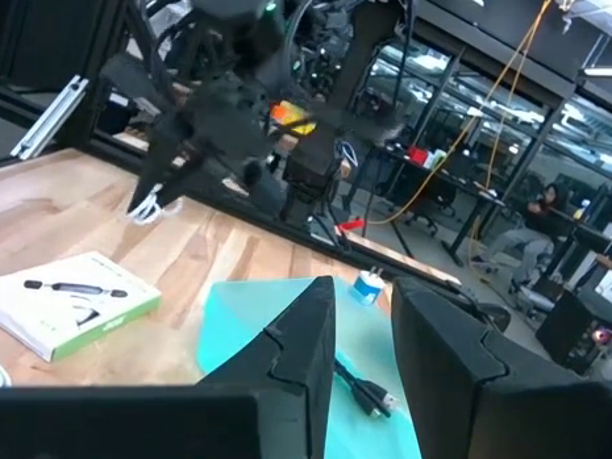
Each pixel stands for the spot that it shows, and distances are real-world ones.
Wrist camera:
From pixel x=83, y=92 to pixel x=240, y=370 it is 70 cm.
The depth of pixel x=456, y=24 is 399 cm.
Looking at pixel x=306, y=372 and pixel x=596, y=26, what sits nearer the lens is pixel x=306, y=372.
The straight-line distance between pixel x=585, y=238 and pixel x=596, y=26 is 211 cm.
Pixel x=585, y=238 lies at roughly 341 cm from the camera.
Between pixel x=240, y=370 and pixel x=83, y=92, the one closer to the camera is pixel x=240, y=370.
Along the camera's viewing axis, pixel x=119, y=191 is 61 cm out.
